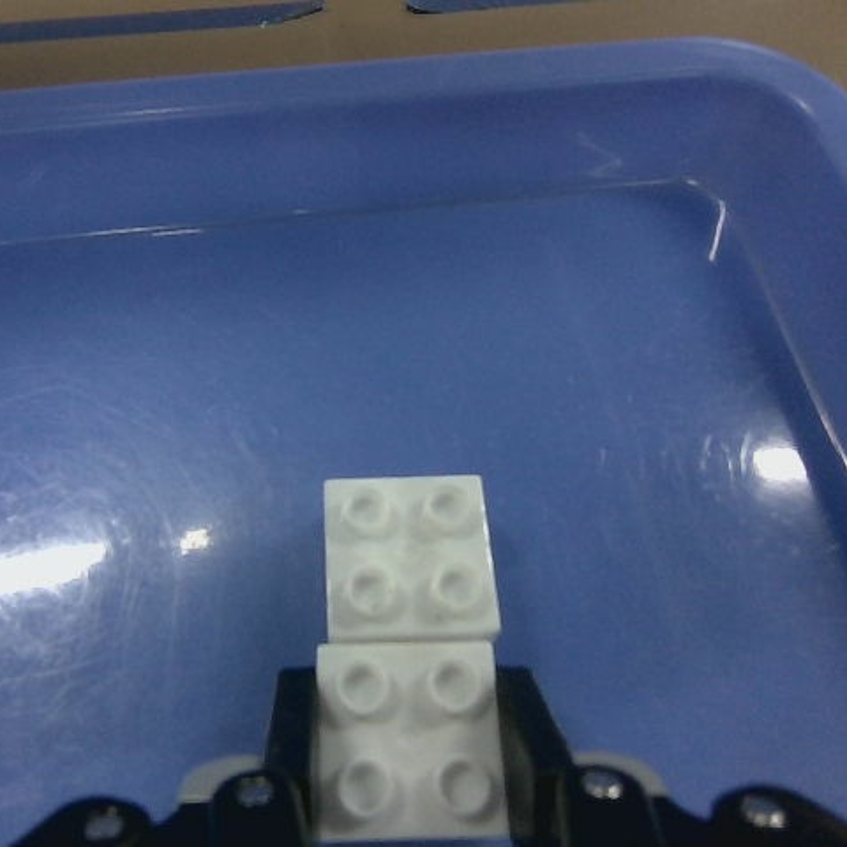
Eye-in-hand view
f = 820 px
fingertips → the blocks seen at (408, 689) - 2.0cm.
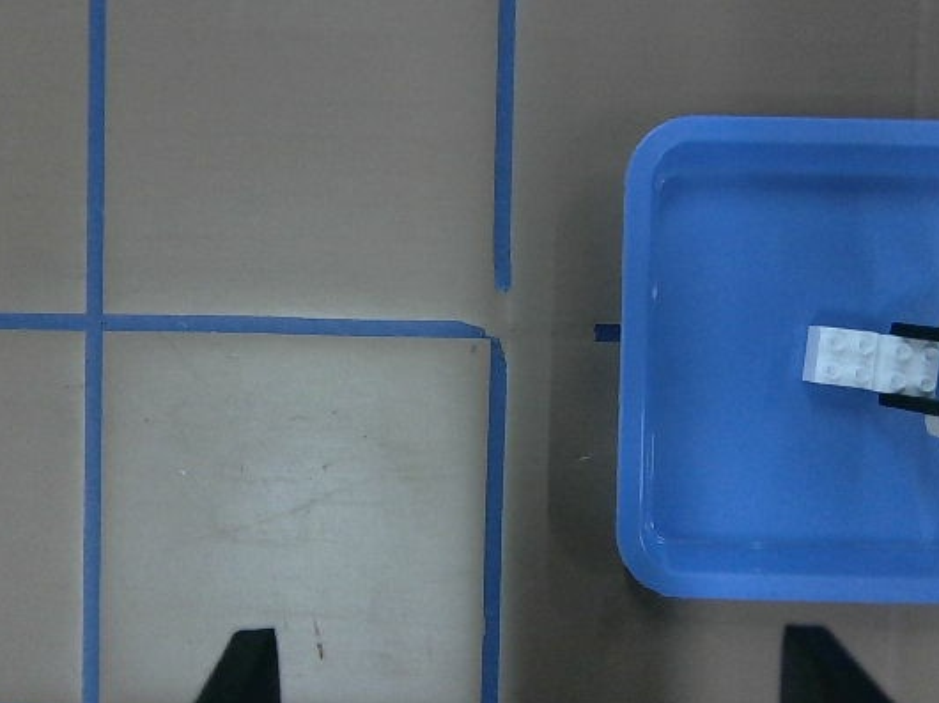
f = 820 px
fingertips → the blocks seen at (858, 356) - 36.5cm.
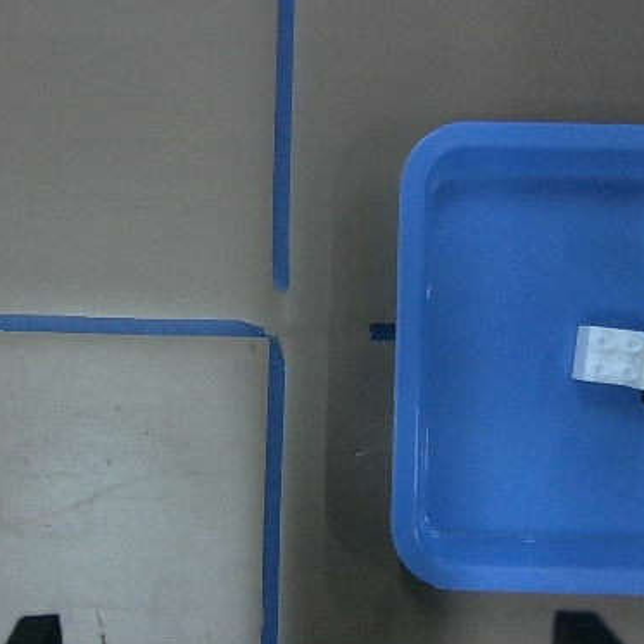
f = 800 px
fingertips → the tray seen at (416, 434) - 30.5cm.
